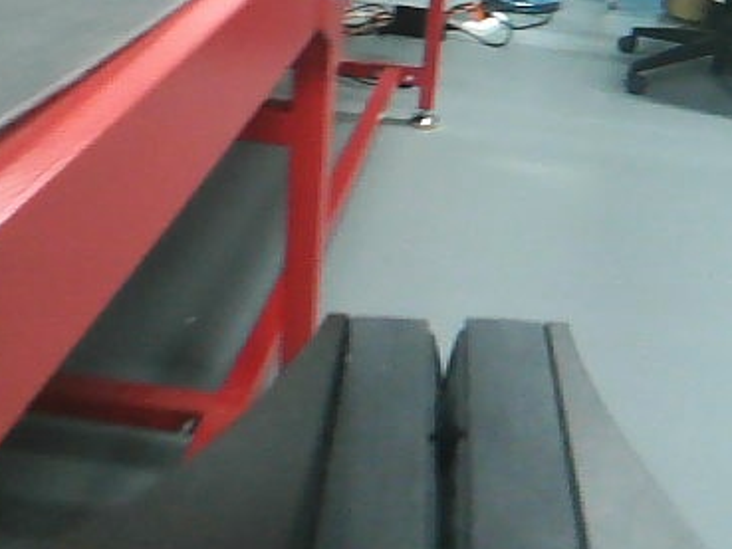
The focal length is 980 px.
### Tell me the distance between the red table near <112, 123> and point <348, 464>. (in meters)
0.39m

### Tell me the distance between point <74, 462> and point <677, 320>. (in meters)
1.07m

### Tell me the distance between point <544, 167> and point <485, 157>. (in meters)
0.15m

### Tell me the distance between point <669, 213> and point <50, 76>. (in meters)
1.87m

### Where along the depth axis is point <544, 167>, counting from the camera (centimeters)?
236cm

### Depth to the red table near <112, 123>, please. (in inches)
18in

